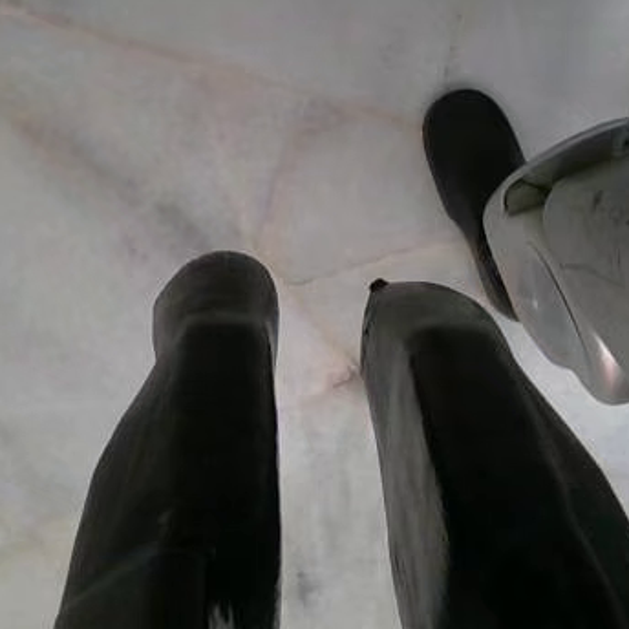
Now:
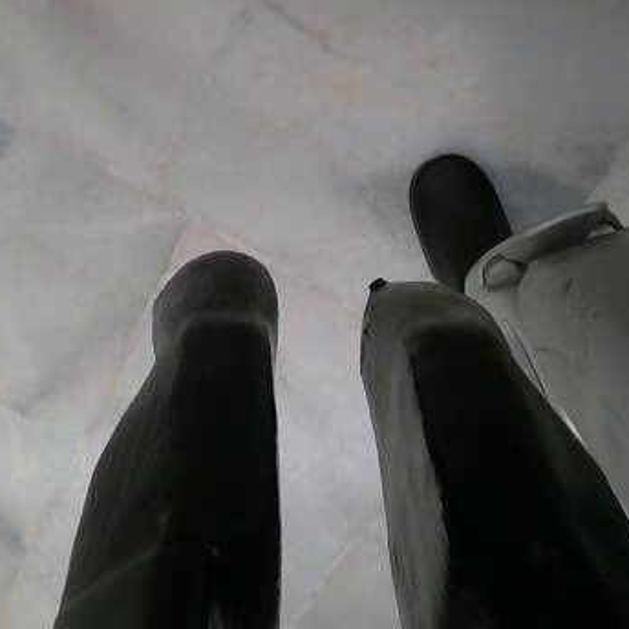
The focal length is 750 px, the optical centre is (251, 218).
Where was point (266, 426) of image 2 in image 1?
on the gripper
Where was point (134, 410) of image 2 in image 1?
on the gripper
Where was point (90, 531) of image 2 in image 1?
on the gripper
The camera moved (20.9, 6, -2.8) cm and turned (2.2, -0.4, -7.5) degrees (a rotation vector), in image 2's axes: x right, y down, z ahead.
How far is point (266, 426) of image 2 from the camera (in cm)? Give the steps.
Match in image 1: it moves with the camera, so can't triangulate
Depth ≈ 7.0 cm
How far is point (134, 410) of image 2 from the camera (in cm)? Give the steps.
Match in image 1: it moves with the camera, so can't triangulate
Depth ≈ 7.5 cm
